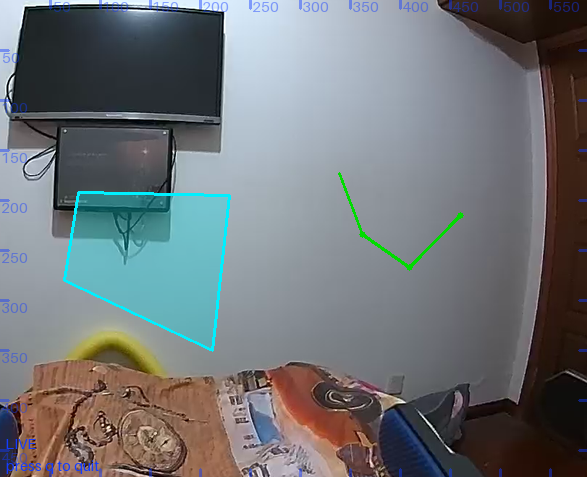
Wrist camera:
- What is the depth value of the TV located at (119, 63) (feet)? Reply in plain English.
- The TV located at (119, 63) has a depth from the camera of 4.5 feet.
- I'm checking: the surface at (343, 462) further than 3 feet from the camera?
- no
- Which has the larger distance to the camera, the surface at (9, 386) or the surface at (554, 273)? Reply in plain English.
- In this photo, of the surface at (9, 386) and the surface at (554, 273), the more distant one is the surface at (554, 273).
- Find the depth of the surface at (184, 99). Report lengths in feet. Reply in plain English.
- The surface at (184, 99) sits 4.8 feet from the camera.
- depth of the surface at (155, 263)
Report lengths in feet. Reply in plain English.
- The distance between the lens and the surface at (155, 263) is 5.0 feet.
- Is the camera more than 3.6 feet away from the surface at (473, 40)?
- yes
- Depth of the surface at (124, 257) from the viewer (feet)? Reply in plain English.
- The surface at (124, 257) lies at roughly 4.9 feet from the camera.
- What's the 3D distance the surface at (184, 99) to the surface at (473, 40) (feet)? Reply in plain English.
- Straight-line distance, the surface at (184, 99) to the surface at (473, 40): 5.1 feet.
